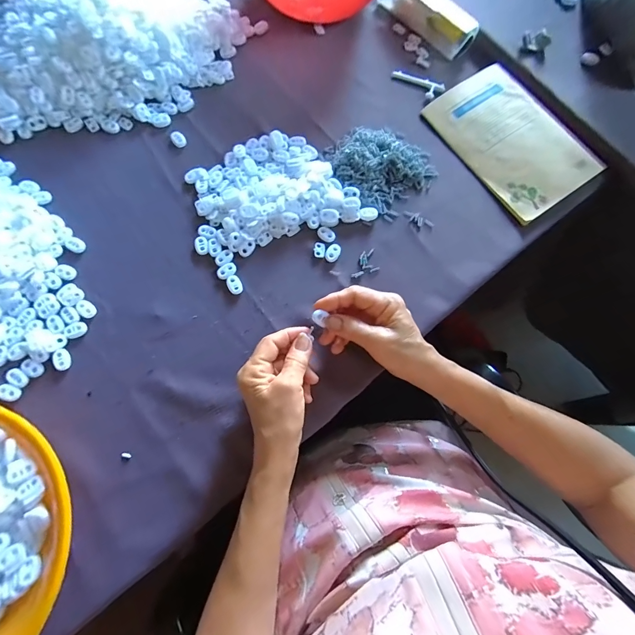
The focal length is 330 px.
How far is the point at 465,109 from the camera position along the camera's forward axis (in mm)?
454

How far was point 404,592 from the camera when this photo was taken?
20.6cm

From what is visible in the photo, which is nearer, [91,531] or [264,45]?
[91,531]

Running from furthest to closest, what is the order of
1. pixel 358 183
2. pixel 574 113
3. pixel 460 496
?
pixel 574 113
pixel 358 183
pixel 460 496

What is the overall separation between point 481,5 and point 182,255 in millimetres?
594

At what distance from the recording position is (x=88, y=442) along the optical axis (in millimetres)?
336

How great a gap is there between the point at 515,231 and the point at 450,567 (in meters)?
0.373

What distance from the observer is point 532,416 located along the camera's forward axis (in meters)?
0.318

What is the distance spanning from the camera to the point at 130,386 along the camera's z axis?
350 millimetres

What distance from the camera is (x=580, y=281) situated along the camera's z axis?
59.3 cm

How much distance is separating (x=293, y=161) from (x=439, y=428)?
1.260 ft

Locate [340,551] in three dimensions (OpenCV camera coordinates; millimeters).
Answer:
(17, 177, 254)

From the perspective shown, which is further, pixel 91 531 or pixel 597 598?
pixel 91 531

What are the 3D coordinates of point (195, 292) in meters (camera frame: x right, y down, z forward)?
(-0.138, -0.028, 0.379)

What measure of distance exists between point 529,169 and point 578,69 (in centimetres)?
19.5

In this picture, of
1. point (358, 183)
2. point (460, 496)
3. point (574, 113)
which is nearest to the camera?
point (460, 496)

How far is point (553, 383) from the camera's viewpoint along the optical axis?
34.38 inches

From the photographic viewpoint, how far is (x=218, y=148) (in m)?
0.431

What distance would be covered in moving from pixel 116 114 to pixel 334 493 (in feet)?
1.726

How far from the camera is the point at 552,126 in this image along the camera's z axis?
453 mm

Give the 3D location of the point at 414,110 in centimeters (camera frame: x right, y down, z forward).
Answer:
(13.5, -28.9, 46.6)

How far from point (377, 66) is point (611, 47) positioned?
1.141 feet
